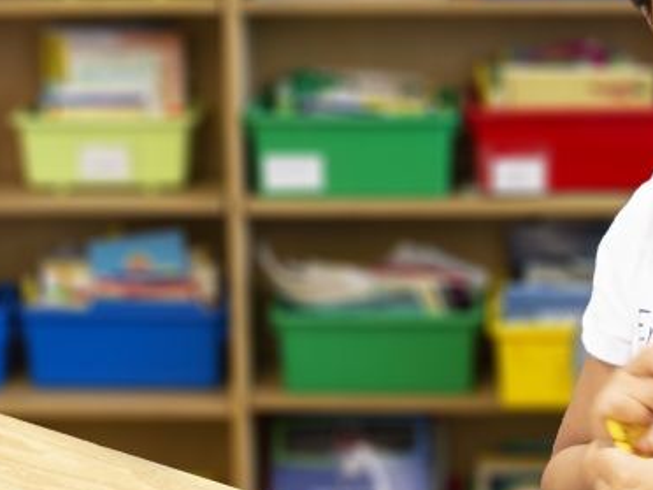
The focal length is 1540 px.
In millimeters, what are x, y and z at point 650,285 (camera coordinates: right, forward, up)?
(205, 967, -26)

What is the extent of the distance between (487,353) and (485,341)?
3cm

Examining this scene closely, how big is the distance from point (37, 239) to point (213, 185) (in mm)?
424

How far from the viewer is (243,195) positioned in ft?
9.42

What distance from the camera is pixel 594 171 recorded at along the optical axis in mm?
2801

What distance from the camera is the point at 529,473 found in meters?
3.00

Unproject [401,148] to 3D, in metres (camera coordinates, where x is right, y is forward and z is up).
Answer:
(0.14, 2.82, 0.18)

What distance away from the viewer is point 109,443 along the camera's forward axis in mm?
3347

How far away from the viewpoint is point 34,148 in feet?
9.74

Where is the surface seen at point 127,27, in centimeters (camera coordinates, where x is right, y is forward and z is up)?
(-39, 306, 43)

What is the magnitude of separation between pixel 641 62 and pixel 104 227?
1.16 m

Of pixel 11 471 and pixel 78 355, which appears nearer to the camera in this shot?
pixel 11 471

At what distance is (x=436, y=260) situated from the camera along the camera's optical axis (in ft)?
9.91

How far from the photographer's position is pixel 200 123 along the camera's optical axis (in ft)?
10.3

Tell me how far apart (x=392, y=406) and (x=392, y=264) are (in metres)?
0.29

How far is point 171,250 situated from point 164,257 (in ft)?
0.06

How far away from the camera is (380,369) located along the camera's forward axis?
2.90 meters

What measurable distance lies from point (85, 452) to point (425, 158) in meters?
1.95

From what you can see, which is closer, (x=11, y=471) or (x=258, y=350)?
(x=11, y=471)

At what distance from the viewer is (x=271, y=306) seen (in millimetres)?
3045

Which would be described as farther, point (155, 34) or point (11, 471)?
point (155, 34)
